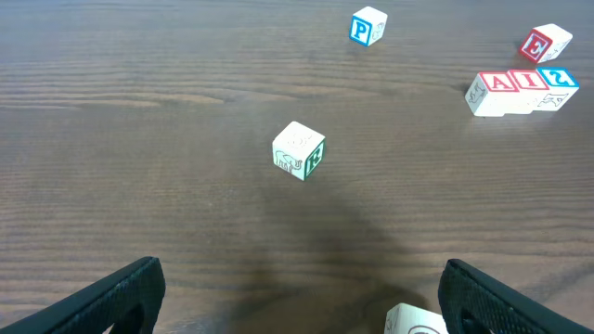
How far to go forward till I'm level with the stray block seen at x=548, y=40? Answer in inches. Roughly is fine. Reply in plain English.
In the pointing direction, the distance still to close between the jaws and the stray block seen at x=548, y=40 is 11 inches.

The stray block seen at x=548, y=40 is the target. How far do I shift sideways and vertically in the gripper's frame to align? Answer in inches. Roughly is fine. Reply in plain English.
The alignment correction needed for the stray block seen at x=548, y=40 in the gripper's frame is 11 inches right and 2 inches up.

